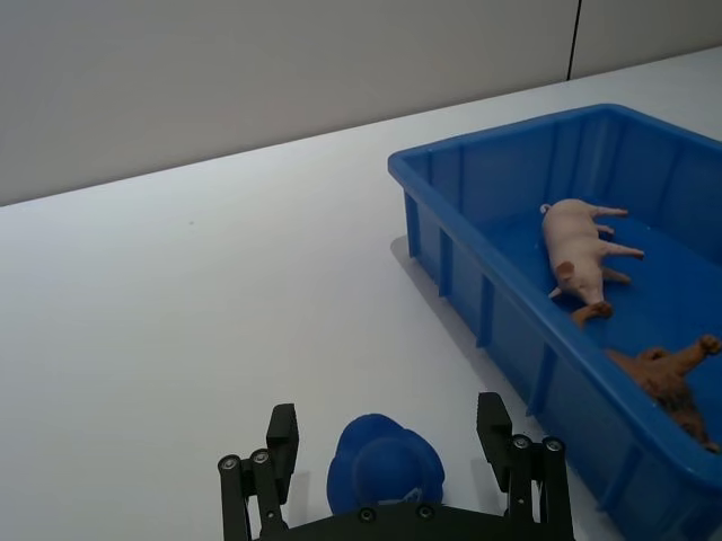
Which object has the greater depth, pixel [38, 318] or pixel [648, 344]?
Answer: Pixel [38, 318]
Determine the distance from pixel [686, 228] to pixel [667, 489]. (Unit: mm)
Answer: Roughly 208 mm
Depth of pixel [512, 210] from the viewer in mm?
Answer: Roughly 331 mm
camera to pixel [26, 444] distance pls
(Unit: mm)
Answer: Roughly 219 mm
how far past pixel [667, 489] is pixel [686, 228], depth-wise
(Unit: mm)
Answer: Roughly 149 mm
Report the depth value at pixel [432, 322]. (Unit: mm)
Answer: Roughly 265 mm
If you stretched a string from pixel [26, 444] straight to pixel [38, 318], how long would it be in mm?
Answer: Roughly 103 mm
